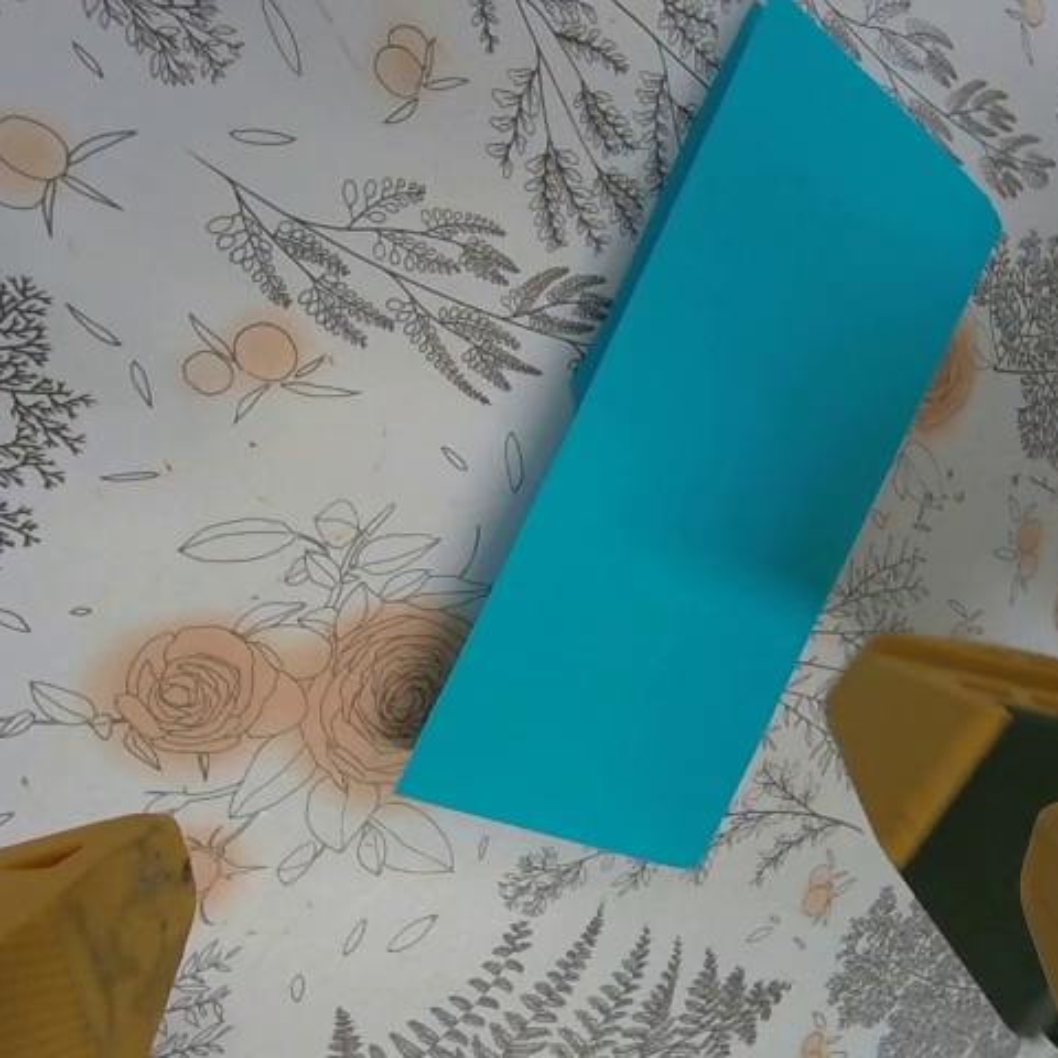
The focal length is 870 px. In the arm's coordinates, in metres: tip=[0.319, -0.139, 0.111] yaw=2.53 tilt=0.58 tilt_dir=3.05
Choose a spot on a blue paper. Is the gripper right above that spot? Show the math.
Blue paper: at (810, 263)
Spot straight below the gripper: (362, 630)
Offset right in the image ≈ 0.111 m
Offset up in the image ≈ 0.078 m
Image right, in the arm's axes = (cos(yaw), sin(yaw)) = (cos(2.53), sin(2.53)) = (-0.819, 0.574)
Image up, in the arm's axes = (-sin(yaw), cos(yaw)) = (-0.574, -0.819)
Move = offset right × image right + offset up × image up = 0.111 × (-0.819, 0.574) + 0.078 × (-0.574, -0.819) = (-0.136, 0.000) m
Target = tip + move = (0.319, -0.139) + (-0.136, 0.000) = (0.183, -0.139) m
Length of the move = √((-0.136)² + 0.000²) = 0.136 m
Lined up (within 0.02 m)? 0.136 ≥ 0.02, so no
